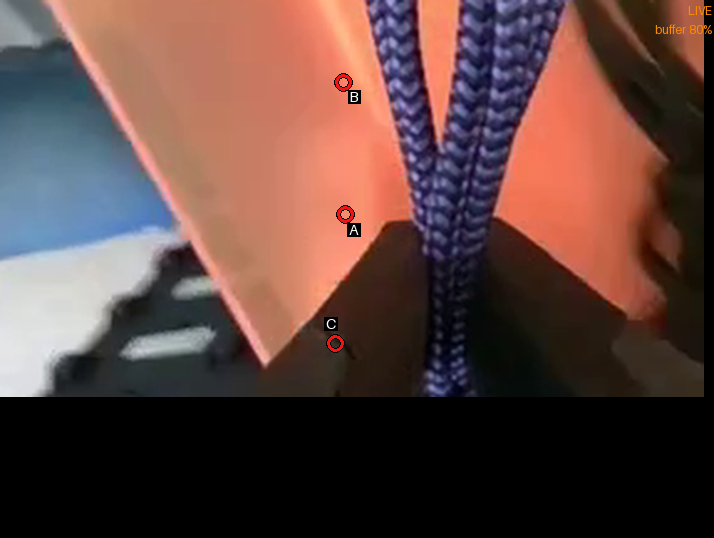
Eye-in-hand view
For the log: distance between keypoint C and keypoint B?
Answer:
Roughly 5 inches.
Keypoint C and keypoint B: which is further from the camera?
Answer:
It would be keypoint B.
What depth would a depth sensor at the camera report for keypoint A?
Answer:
The depth is 7 inches.
